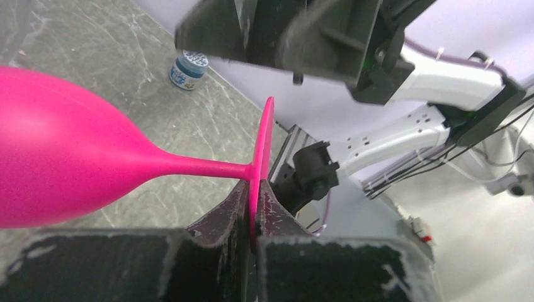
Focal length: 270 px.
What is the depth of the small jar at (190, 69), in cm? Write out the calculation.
Actual size: about 6.2 cm
Endpoints: (175, 61), (201, 76)
Size in the image = sqrt((201 - 175)^2 + (76 - 61)^2) = 30 px
Distance from the camera = focal length * actual size / size in the image = 270 * 6.2 / 30 = 55.8 cm
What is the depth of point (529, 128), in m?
0.622
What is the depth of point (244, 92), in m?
0.784
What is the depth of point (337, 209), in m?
0.670
